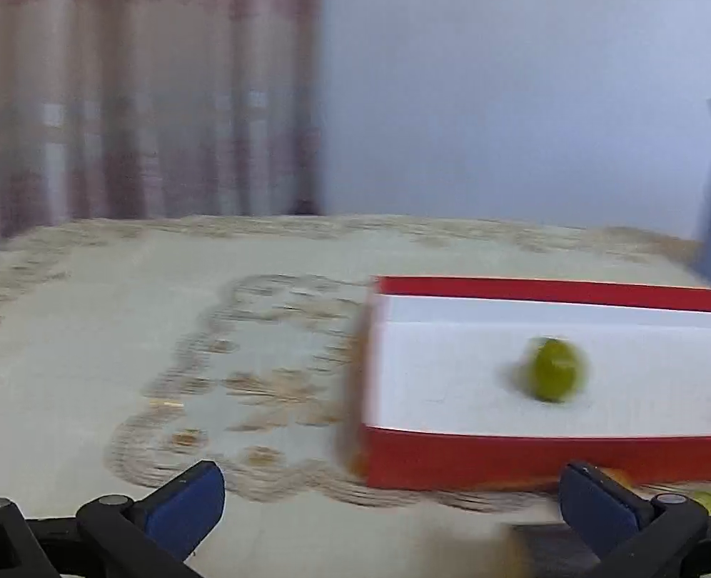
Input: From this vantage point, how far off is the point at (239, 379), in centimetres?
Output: 32.4 cm, roughly.
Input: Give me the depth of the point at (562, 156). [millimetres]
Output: The camera is 1146 mm from the point at (562, 156).
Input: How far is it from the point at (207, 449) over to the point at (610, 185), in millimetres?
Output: roughly 1121 mm
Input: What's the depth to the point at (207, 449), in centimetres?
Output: It's about 25.9 cm away.
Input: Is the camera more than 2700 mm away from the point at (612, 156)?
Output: No
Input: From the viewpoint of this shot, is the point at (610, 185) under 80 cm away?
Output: No
